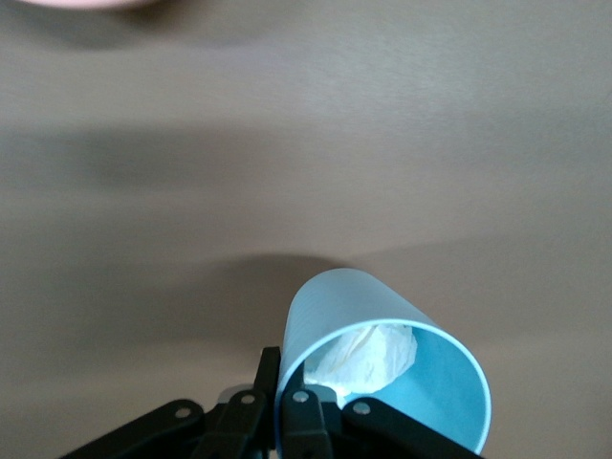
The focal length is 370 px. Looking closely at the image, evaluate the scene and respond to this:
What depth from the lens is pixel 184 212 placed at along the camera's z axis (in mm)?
201

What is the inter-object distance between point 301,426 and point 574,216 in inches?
8.52

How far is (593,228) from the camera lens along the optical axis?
0.23 m

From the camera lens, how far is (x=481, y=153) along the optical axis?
0.21m

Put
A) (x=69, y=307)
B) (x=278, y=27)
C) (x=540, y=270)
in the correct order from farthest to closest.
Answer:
(x=540, y=270)
(x=69, y=307)
(x=278, y=27)

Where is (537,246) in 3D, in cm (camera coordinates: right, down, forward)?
(14.2, 0.9, 22.7)

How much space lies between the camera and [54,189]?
0.19 m

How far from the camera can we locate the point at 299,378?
133 millimetres

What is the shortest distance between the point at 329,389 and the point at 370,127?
0.429 ft

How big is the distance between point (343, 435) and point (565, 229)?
20.0cm

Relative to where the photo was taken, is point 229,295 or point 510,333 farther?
point 510,333

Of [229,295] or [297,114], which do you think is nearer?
[297,114]

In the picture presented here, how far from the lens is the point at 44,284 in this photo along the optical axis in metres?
0.20

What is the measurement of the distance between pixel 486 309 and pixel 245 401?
181 mm

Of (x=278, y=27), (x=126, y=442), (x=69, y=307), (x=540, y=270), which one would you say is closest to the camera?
(x=126, y=442)

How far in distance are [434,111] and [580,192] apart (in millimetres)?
107

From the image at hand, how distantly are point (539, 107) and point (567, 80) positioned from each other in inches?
0.76

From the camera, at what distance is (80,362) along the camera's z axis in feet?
0.72

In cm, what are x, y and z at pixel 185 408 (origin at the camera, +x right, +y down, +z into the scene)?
(-3.6, 5.3, 10.9)

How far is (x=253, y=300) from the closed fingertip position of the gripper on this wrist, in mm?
63

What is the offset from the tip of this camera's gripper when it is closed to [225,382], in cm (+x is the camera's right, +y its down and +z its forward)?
(-4.2, 3.7, 7.1)

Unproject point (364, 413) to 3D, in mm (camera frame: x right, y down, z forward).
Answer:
(16, 52, 106)

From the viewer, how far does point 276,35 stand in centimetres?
18.0

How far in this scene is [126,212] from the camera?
0.648 ft

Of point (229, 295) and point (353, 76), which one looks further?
point (229, 295)

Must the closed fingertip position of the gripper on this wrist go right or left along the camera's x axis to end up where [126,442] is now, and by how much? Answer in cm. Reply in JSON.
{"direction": "left", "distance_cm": 3.6}

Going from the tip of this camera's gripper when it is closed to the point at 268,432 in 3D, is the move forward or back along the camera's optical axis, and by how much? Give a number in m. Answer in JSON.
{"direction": "back", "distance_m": 0.044}
